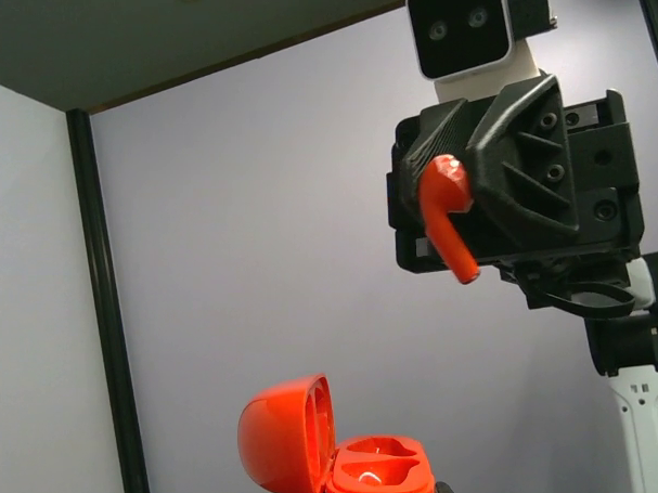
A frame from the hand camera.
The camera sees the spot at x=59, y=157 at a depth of 909mm.
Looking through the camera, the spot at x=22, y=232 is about 800mm away.
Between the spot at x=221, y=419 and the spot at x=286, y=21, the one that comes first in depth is the spot at x=221, y=419.
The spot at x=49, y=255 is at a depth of 837mm.
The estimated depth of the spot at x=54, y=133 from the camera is 910mm.
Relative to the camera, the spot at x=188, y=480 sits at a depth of 863mm.
